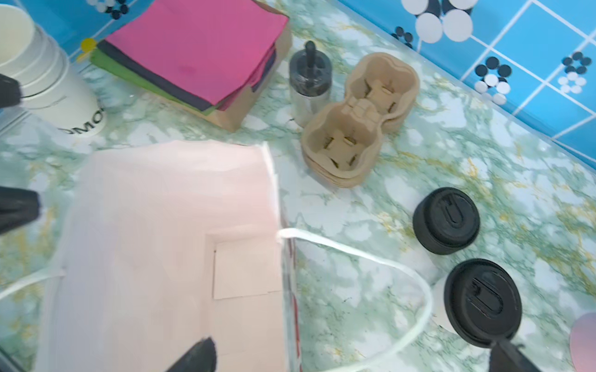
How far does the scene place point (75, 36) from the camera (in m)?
0.622

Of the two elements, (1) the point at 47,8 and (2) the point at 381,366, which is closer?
(2) the point at 381,366

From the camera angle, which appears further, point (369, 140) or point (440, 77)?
point (440, 77)

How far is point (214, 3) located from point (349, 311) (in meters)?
0.520

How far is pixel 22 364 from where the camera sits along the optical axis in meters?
0.438

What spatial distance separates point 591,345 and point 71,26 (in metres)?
0.934

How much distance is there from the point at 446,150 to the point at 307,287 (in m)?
0.315

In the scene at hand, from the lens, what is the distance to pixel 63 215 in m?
0.500

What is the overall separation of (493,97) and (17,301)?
79.5 cm

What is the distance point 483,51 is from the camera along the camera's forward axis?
1.665 ft

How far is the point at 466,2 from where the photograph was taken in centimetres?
47.2

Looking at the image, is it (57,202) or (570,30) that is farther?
(57,202)

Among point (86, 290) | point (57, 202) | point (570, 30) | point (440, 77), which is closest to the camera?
point (86, 290)

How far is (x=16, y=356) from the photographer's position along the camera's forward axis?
442mm

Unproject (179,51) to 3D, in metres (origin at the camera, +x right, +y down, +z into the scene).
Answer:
(-0.180, -0.201, 0.525)

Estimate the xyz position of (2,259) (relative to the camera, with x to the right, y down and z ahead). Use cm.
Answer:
(-37.8, 8.9, 48.3)

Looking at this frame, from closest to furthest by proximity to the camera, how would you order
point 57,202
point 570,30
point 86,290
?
1. point 86,290
2. point 570,30
3. point 57,202

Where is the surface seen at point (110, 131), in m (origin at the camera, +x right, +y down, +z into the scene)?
(-0.286, -0.081, 0.544)

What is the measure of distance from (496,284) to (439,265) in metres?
0.129

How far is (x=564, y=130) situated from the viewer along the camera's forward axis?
1.623 ft

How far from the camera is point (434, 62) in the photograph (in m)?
0.591

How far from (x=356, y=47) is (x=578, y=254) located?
51.2 centimetres

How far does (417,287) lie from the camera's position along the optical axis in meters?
0.433
